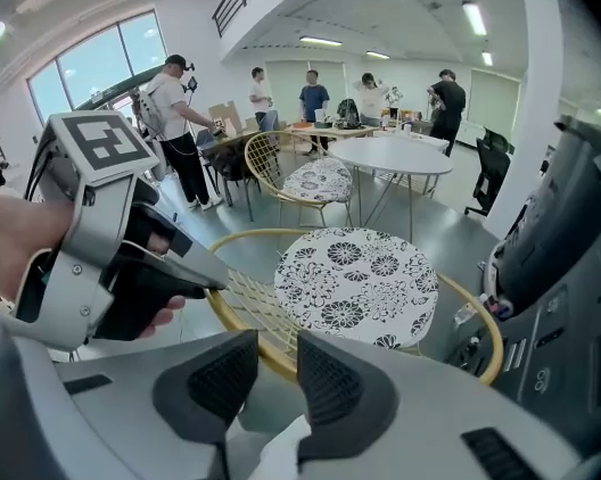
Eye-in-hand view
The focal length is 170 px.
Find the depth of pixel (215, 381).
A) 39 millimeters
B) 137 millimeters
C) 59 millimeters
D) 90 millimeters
C) 59 millimeters
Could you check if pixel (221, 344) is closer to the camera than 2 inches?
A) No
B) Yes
A) No
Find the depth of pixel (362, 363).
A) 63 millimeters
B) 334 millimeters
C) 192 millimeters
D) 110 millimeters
A) 63 millimeters
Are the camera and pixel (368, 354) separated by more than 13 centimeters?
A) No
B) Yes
A) No
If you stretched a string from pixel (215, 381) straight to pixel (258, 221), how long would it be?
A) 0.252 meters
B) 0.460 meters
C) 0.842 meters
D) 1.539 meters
D) 1.539 meters
